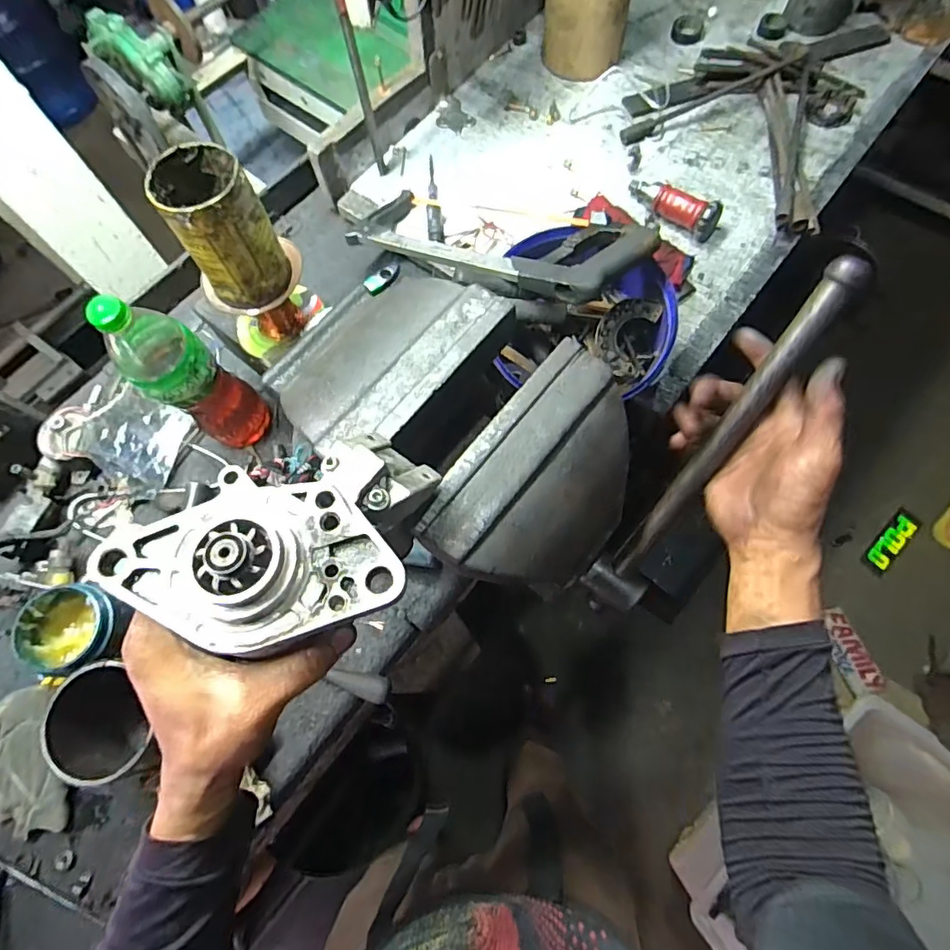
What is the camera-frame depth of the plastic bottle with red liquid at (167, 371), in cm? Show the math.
Opposite edges: (89, 300), (264, 437)
Real size across the line of sight ≈ 24.4 cm
Size in the image = √((264 − 89)² + (437 − 300)²) = 222 px
Focal length ≈ 540 px
Depth = focal length × real size / size in the image = 540 × 24.4 / 222 = 59.4 cm
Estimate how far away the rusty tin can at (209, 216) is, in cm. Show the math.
Opposite edges: (170, 148), (277, 300)
Real size across the line of sight ≈ 16.2 cm
Size in the image = √((277 − 170)² + (300 − 148)²) = 186 px
Depth = focal length × real size / size in the image = 540 × 16.2 / 186 = 47.0 cm
